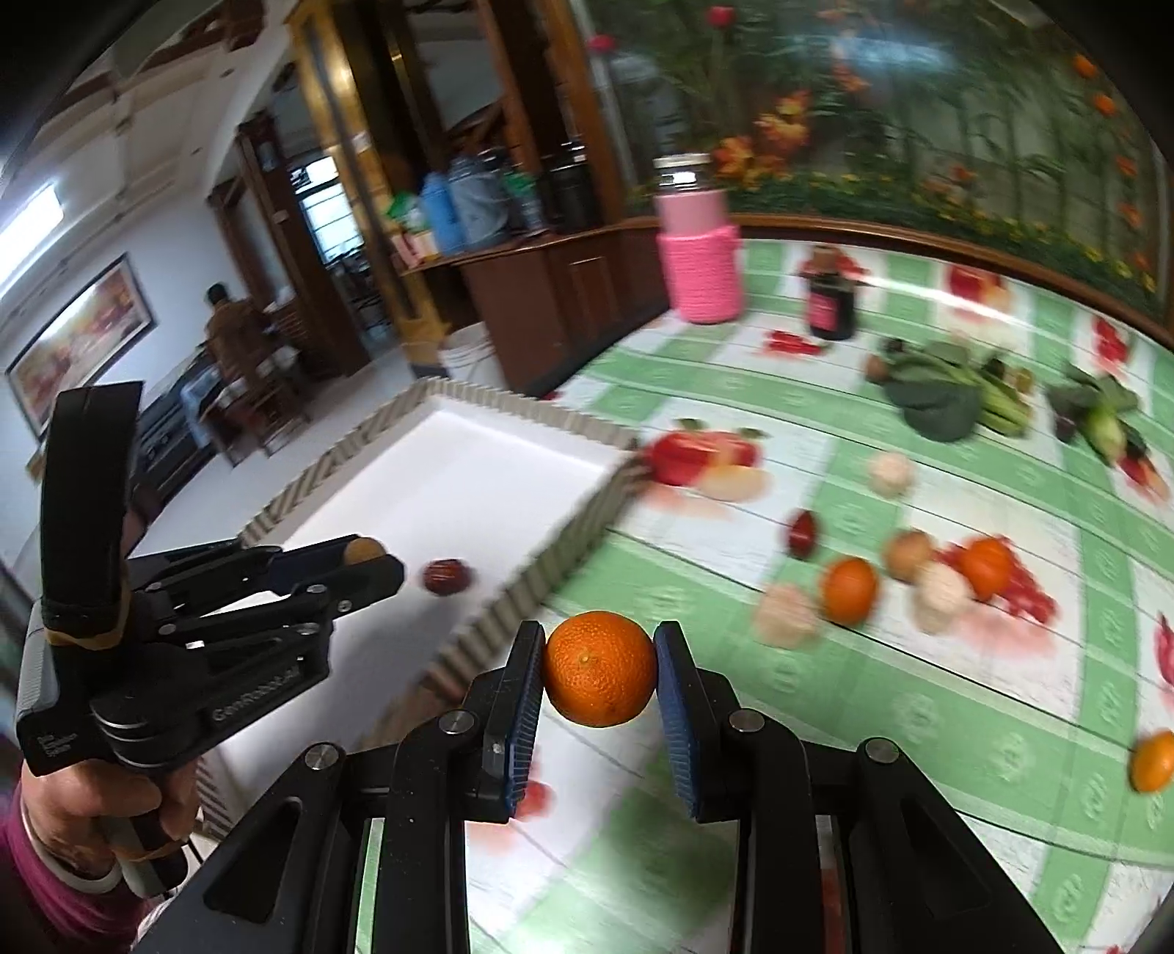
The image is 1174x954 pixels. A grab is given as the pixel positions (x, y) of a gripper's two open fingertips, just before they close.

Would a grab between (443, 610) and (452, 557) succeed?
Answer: Yes

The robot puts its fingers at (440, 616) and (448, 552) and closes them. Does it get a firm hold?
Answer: Yes

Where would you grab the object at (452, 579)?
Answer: [[409, 585], [489, 577]]

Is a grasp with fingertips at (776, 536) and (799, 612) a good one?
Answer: No

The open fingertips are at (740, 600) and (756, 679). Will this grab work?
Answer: No

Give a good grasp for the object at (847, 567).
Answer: [[801, 572], [829, 657]]

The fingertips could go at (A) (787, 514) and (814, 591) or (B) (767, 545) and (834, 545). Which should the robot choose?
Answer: B

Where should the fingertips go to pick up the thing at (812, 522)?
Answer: [[764, 540], [835, 540]]

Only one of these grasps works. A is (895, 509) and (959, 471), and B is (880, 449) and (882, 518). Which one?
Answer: B

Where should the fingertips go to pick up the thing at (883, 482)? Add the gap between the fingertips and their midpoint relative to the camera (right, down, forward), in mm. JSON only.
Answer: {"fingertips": [[852, 470], [924, 494]], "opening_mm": 50, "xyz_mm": [180, -25, 231]}

